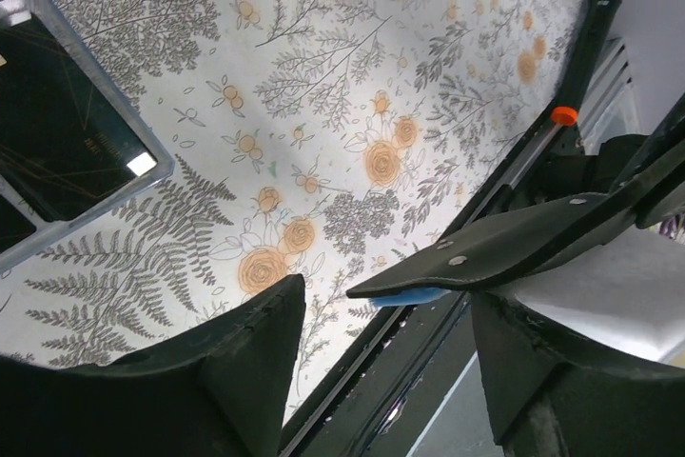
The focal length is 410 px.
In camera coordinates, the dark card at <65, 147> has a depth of 200 millimetres.
